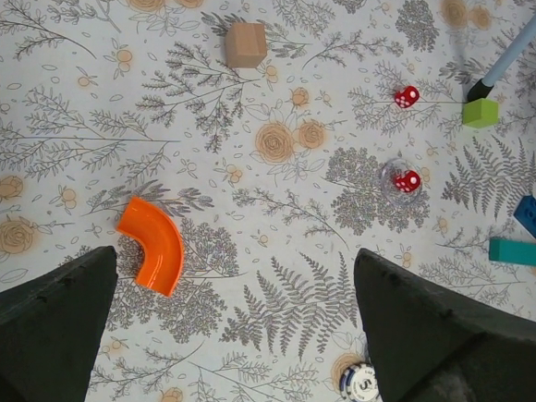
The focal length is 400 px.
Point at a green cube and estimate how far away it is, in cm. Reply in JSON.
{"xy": [481, 110], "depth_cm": 43.5}
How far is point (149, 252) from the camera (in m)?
0.33
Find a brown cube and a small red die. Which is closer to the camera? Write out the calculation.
Brown cube: pixel (245, 39), depth ≈ 35.2 cm
Small red die: pixel (406, 181), depth ≈ 40.2 cm
Comparison: 35.2 < 40.2
Answer: brown cube
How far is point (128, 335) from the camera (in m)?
0.33
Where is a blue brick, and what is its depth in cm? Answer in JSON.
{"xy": [530, 213], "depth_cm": 46.7}
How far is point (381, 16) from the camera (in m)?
0.43
